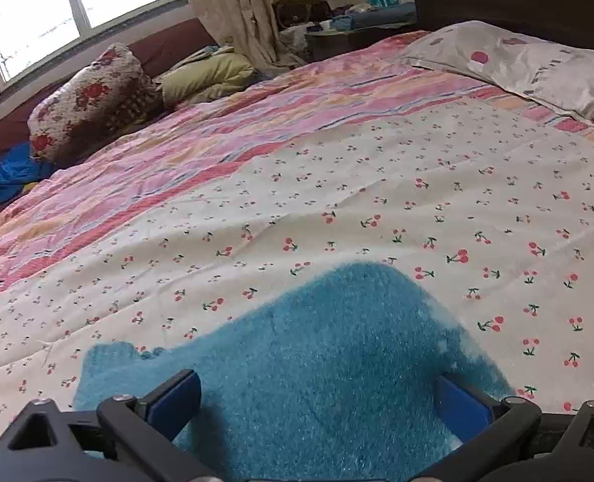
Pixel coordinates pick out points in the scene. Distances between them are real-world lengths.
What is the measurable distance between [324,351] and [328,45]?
163.4 centimetres

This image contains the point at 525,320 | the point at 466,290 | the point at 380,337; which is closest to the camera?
the point at 380,337

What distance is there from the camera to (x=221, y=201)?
0.461m

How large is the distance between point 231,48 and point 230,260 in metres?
1.466

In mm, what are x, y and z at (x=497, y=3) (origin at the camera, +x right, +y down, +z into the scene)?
(591, -755, 864)

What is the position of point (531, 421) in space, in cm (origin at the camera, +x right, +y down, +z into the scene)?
(5.9, 4.4, 7.3)

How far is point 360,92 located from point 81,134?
1.213 metres

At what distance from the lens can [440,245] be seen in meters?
0.296

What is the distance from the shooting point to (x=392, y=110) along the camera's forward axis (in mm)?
602

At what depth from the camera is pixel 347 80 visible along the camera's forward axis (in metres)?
0.813

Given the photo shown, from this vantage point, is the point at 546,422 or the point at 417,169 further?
the point at 417,169

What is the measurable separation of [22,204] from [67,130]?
0.625 metres

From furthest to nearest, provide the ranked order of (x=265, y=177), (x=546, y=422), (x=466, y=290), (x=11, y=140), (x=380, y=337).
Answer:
1. (x=11, y=140)
2. (x=265, y=177)
3. (x=466, y=290)
4. (x=380, y=337)
5. (x=546, y=422)

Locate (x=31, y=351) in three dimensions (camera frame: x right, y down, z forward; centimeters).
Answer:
(-30.0, 11.2, 33.0)

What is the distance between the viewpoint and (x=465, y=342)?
0.136 meters

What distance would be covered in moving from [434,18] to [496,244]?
4.099ft

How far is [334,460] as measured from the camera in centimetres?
11.2

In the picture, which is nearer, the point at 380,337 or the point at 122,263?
the point at 380,337

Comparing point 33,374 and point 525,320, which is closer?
point 525,320

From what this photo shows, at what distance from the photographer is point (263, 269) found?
33.7 centimetres

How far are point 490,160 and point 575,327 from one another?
264 mm

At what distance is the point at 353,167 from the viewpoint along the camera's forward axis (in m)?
0.457

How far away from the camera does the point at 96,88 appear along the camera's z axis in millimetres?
1320
